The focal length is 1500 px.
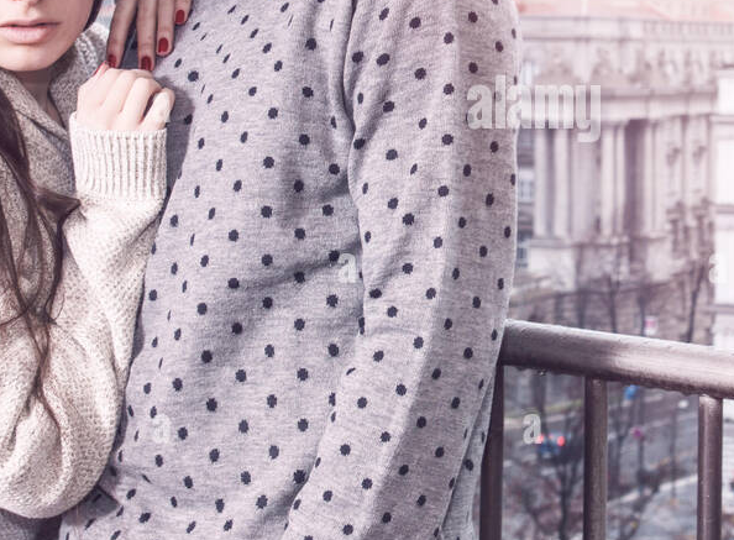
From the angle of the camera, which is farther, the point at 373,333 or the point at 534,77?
the point at 534,77

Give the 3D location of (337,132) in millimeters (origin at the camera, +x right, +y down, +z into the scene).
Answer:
(-20, -94, 1038)

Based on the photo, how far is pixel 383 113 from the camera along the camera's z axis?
1007 millimetres

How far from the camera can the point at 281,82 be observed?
1.05 metres

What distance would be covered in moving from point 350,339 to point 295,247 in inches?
3.0

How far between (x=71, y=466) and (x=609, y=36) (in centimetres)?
1217

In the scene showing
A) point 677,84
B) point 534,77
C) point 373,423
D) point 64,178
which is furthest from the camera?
point 677,84

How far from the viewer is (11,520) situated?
1253 mm

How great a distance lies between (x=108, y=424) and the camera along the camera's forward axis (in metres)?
1.16

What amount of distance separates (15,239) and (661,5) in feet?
44.8

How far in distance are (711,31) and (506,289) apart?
1480 centimetres

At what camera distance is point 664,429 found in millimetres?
17797

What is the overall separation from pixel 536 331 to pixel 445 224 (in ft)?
1.05

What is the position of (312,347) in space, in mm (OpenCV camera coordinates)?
(-38, 54, 1066)

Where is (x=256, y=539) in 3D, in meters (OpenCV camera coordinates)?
(-0.08, 0.19, 1.08)

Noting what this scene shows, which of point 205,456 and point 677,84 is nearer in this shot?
point 205,456

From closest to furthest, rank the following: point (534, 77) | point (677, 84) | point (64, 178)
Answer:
point (64, 178)
point (534, 77)
point (677, 84)

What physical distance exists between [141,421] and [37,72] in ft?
1.15

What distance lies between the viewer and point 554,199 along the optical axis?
15.0 metres

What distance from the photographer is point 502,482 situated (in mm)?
1372

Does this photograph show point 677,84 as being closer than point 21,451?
No

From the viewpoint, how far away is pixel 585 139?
50.2 feet

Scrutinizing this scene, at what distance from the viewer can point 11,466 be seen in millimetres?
1142
